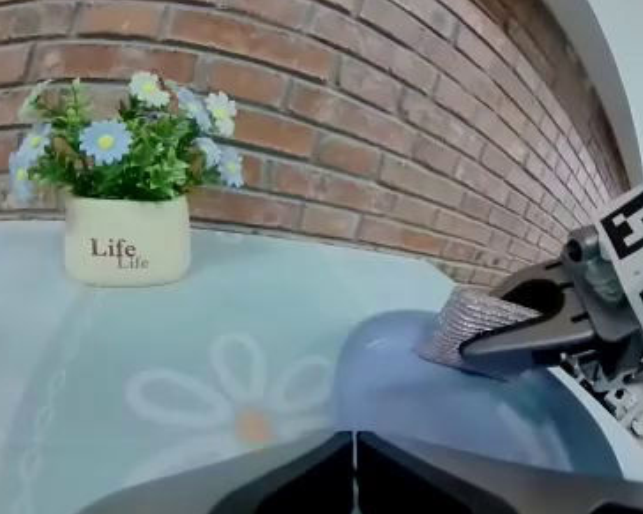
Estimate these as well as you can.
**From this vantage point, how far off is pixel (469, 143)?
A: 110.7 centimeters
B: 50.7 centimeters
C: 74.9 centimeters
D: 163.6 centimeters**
B

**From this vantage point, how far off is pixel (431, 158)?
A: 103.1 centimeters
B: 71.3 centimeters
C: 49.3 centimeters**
C

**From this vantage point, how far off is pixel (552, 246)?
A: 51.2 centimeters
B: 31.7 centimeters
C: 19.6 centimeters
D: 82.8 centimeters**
D

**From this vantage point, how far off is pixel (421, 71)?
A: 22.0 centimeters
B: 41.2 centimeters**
B

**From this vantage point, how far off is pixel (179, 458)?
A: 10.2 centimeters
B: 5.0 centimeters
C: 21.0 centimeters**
A

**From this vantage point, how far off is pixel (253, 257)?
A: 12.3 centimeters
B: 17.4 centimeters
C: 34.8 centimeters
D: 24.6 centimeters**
C

